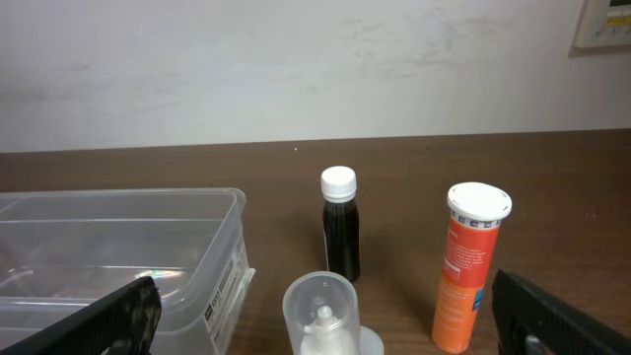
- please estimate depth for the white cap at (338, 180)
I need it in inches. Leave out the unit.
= 10.5
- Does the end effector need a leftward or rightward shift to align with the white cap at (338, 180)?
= right
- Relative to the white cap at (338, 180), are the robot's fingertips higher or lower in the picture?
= lower
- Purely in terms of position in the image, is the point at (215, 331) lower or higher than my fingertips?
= lower
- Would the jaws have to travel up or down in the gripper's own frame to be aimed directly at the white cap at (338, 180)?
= down
